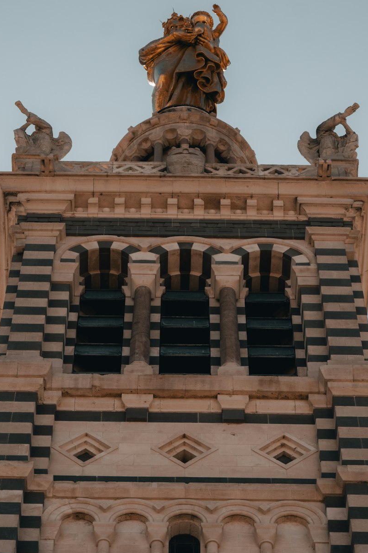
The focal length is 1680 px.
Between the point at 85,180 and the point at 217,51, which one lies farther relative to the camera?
the point at 217,51

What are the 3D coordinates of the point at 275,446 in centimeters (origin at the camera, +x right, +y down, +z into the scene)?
(144, 267, 2647)

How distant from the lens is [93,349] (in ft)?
96.7

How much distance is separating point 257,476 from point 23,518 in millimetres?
3695

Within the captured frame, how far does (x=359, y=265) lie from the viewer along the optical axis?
34.6 metres

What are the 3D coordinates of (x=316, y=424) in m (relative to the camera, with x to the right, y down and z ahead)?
(2.11, 2.35, 26.77)

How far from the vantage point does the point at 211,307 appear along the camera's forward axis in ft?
102

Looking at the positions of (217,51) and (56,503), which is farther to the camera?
(217,51)

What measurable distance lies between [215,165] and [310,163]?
1977mm

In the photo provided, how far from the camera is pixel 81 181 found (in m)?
33.4

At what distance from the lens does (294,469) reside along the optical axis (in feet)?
85.1

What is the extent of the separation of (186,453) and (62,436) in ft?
6.46

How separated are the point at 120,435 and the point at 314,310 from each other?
5220mm

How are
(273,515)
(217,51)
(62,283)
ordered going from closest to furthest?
(273,515), (62,283), (217,51)

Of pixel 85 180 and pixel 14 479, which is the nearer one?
pixel 14 479

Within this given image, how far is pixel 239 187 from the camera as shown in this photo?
33558 mm

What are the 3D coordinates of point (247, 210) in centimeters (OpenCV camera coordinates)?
(125, -130, 3330)

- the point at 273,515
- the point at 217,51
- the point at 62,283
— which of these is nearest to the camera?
the point at 273,515

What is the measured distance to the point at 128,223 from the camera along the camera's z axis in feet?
108

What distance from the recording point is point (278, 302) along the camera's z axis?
102 feet

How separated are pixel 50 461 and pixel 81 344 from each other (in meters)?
4.03

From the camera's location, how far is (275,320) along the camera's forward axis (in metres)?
30.7

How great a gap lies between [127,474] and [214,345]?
4410mm
